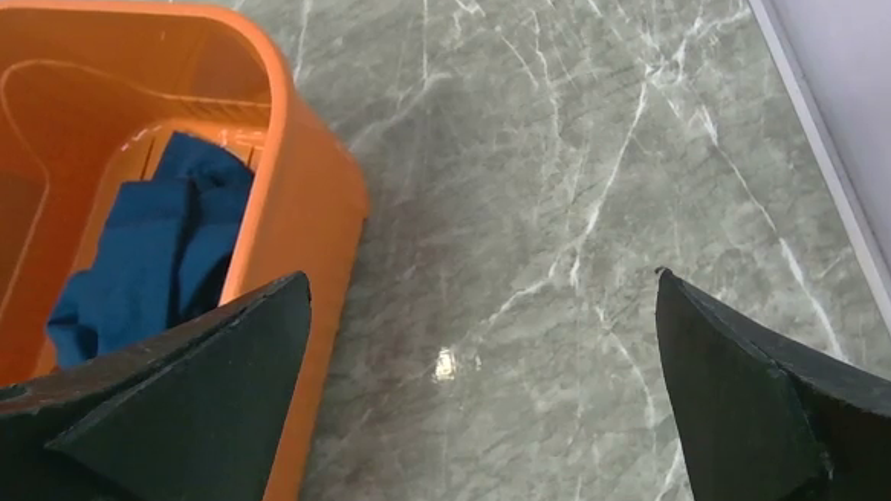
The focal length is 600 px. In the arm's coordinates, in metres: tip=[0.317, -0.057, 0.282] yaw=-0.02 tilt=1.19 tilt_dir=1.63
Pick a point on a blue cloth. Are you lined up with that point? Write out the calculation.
Blue cloth: pixel (155, 278)
Going straight down, the gripper lands at: (580, 363)
Error right in the picture ≈ -0.241 m
Error up in the picture ≈ 0.044 m
Picture right, in the arm's axes = (cos(yaw), sin(yaw)) = (cos(-0.02), sin(-0.02)) = (1.000, -0.020)
Picture up, in the arm's axes = (-sin(yaw), cos(yaw)) = (0.020, 1.000)
Move = error right × picture right + error up × picture up = -0.241 × (1.000, -0.020) + 0.044 × (0.020, 1.000) = (-0.240, 0.049) m
New position = tip + move = (0.317, -0.057) + (-0.240, 0.049) = (0.077, -0.008) m
Distance to move = √((-0.240)² + 0.049²) = 0.245 m
Lined up (within 0.02 m)? 0.245 ≥ 0.02, so no
